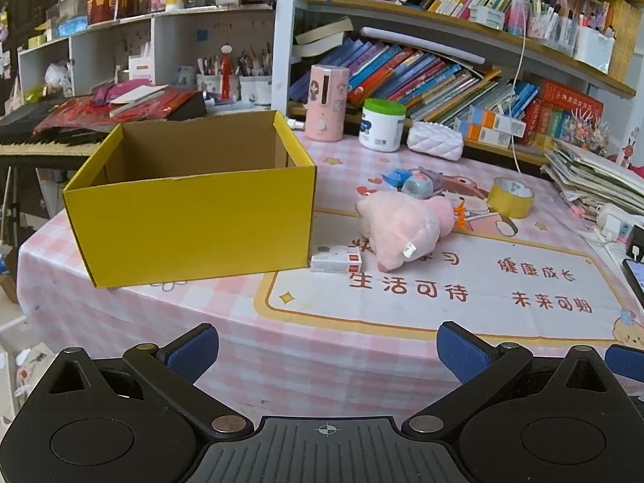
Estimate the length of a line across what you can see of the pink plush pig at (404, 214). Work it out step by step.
Physical span ≈ 8.1 cm
Edge pixels: (394, 190), (423, 256)
Apparent span = sqrt((423 - 394)^2 + (256 - 190)^2) = 72 px
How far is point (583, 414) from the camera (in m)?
0.051
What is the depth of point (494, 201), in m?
0.535
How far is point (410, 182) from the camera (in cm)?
44.4
